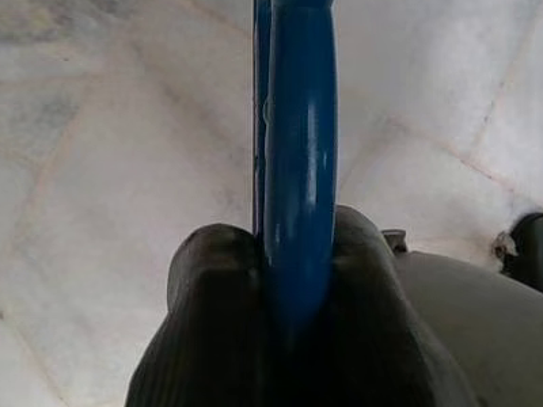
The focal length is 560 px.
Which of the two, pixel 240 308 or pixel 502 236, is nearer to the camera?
pixel 240 308

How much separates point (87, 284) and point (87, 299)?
18 mm

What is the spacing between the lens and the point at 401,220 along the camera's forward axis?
63.6 cm

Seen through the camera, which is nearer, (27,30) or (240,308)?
(240,308)

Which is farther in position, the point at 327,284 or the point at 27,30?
the point at 27,30

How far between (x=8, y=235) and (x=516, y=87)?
60.3cm

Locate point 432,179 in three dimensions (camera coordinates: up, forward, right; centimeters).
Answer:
(2.7, 63.4, 18.0)

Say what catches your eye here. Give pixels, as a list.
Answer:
- blue hanger (300,92)

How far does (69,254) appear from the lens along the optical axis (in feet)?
2.070

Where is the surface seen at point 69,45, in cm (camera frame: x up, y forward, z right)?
(17.9, 61.2, -22.8)

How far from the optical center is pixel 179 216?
630mm

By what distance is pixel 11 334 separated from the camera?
63.8cm

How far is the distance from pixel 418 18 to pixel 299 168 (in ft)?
1.992

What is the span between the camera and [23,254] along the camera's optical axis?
630 millimetres

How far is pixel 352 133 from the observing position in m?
0.627

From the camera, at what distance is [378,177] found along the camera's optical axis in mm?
631

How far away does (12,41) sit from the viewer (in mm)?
610

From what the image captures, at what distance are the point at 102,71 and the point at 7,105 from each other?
0.385ft
